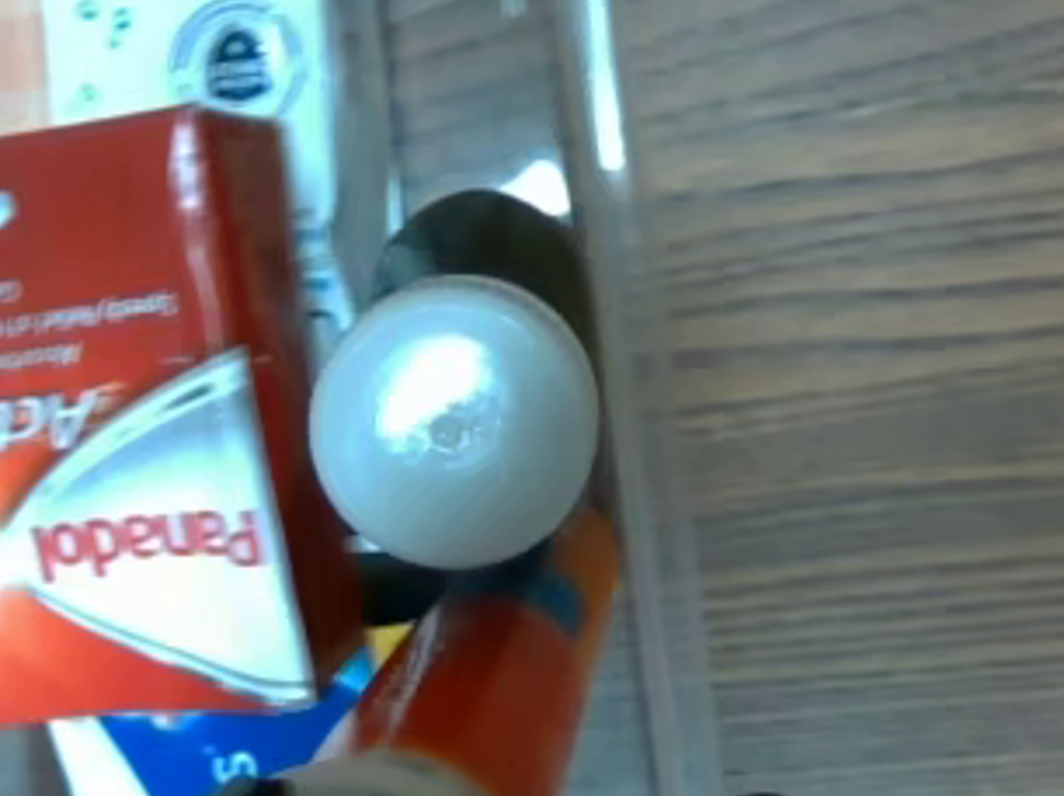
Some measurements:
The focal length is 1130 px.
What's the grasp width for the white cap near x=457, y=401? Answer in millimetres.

Around 29 millimetres, I'd say.

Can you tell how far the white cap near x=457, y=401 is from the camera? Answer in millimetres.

It's 112 millimetres away.

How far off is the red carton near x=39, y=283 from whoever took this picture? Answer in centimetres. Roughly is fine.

About 16 centimetres.

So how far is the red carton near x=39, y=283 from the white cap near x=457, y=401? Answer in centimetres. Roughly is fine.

~8 centimetres

